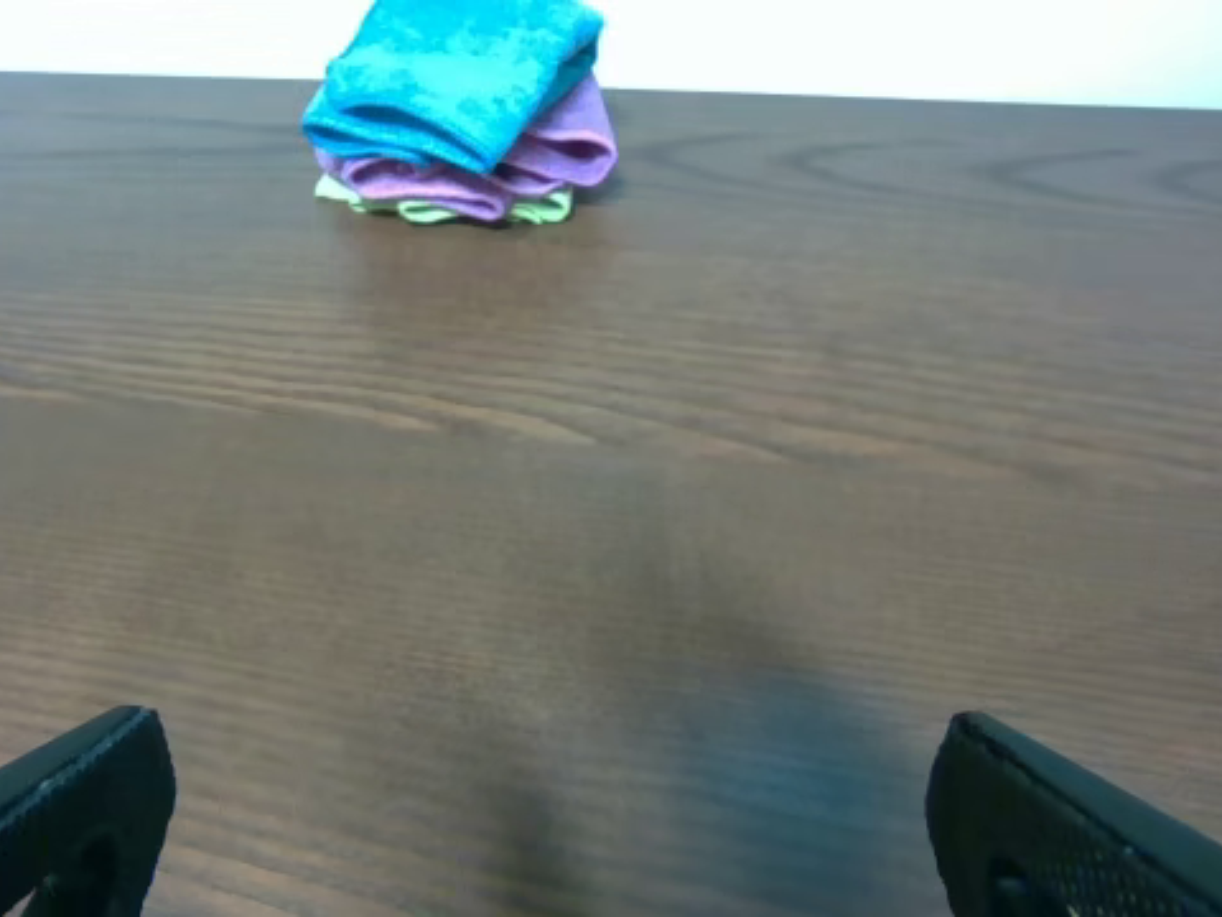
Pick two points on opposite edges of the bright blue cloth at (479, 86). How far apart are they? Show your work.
Actual size ≈ 12.3 cm
Endpoints: (322, 86), (571, 86)
Apparent size = 571 - 322 = 249 px
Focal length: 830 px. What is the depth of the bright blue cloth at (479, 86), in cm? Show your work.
Depth = focal length · actual size / apparent size = 830 · 12.3 / 249 = 41.0 cm
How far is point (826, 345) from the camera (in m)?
0.361
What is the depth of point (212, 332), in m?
0.381
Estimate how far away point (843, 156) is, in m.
0.484
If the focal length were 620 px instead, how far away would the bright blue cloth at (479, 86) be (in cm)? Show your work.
Depth = focal length · actual size / apparent size = 620 · 12.3 / 249 = 30.6 cm
